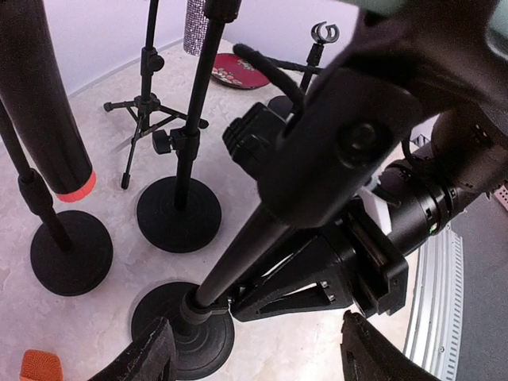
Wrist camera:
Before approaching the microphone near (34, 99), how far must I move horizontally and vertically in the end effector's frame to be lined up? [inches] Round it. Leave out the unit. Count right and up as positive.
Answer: -4, 3
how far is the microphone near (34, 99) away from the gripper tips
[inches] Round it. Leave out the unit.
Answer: 6
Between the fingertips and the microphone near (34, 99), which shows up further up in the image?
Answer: the microphone near (34, 99)
